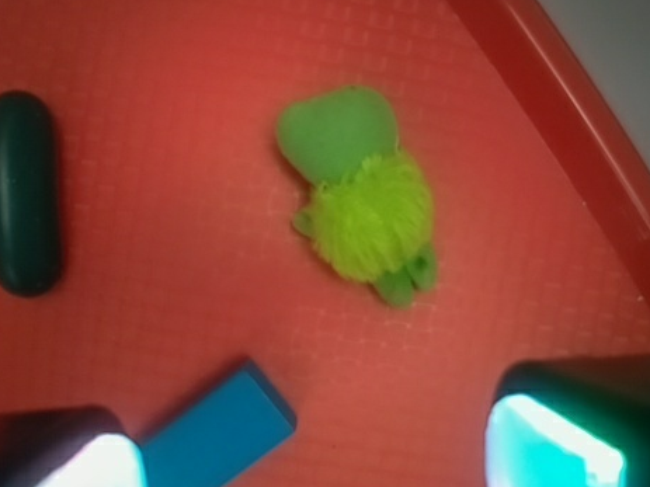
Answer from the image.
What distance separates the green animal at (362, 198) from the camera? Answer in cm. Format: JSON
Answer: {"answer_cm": 15.5}
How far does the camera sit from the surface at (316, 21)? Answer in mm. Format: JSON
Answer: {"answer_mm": 175}
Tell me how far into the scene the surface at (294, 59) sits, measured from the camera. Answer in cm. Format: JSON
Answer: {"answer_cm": 17.4}
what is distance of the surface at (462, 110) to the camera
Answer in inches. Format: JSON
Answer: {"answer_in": 6.9}
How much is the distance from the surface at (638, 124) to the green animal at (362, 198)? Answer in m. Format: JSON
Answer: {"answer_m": 0.114}
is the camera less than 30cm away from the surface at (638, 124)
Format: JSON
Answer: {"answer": true}
